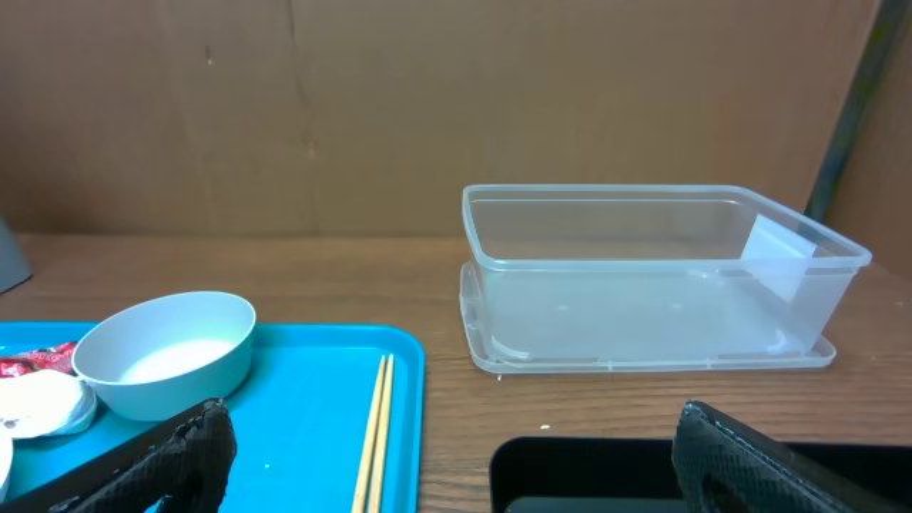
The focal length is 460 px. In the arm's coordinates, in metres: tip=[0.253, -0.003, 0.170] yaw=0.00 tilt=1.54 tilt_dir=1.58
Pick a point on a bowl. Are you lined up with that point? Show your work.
Bowl: at (163, 356)
Where the gripper would land if lowered vertically: below the picture
Offset right in the picture ≈ -0.243 m
Offset up in the picture ≈ 0.235 m
Picture right, in the arm's axes = (cos(yaw), sin(yaw)) = (cos(0.00), sin(0.00)) = (1.000, 0.000)
Picture up, in the arm's axes = (-sin(yaw), cos(yaw)) = (0.000, 1.000)
Move = offset right * picture right + offset up * picture up = -0.243 * (1.000, 0.000) + 0.235 * (0.000, 1.000) = (-0.243, 0.235) m
Target = tip + move = (0.253, -0.003) + (-0.243, 0.235) = (0.010, 0.232) m
Distance to move = sqrt((-0.243)^2 + 0.235^2) = 0.338 m
Lined up (within 0.02 m)? 0.338 >= 0.02, so no
